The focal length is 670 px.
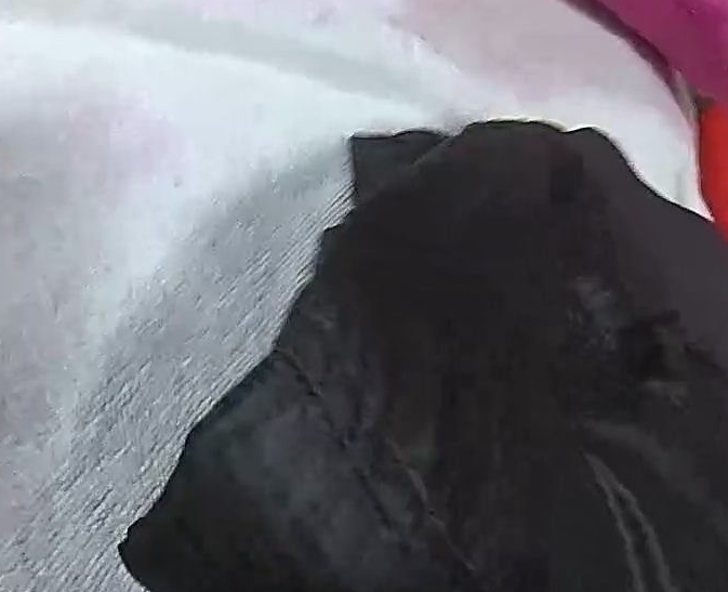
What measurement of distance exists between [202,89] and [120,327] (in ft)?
0.337

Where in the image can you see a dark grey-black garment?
[515, 460]

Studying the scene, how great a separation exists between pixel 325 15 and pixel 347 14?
24 millimetres

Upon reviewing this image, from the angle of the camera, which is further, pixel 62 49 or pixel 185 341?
pixel 62 49

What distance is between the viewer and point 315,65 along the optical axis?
0.882ft

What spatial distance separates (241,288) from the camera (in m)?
0.184

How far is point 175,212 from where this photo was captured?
0.184 metres

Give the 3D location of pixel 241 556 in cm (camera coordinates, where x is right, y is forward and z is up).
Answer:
(-2.6, 12.9, -5.3)

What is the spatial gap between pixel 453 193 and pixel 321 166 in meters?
0.057

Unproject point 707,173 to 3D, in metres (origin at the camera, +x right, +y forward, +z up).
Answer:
(0.359, 0.644, 0.154)

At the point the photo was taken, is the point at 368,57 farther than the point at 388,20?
No

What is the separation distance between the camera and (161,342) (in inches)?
6.29

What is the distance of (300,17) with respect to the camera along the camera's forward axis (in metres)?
0.281

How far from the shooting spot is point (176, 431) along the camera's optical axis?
0.490ft

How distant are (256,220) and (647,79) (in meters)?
0.382

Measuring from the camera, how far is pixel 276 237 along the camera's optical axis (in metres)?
0.204

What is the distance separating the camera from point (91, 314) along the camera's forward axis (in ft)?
0.497

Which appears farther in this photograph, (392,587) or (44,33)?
(44,33)
